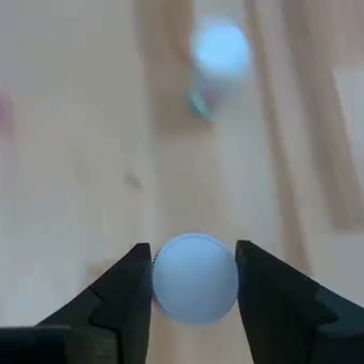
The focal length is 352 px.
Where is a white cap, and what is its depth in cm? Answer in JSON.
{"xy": [193, 283], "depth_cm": 10.0}
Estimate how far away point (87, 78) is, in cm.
23.4
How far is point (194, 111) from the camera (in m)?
0.23
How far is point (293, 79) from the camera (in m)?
0.24
